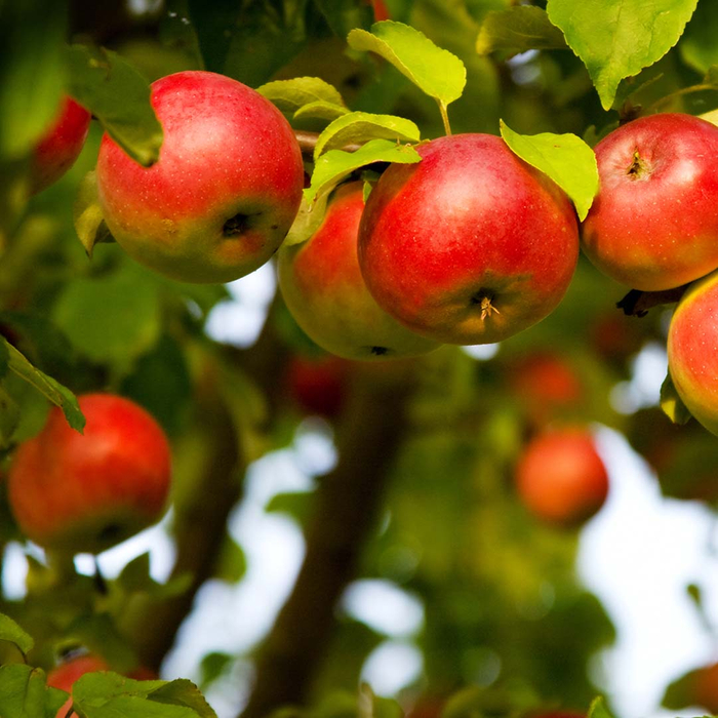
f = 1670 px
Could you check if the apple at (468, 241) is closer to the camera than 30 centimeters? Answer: No
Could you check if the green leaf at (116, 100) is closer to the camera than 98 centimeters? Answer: Yes
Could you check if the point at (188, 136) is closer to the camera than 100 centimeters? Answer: Yes
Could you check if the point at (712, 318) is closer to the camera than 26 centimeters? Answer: No
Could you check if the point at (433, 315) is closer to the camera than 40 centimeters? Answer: No
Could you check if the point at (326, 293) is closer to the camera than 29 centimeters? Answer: No
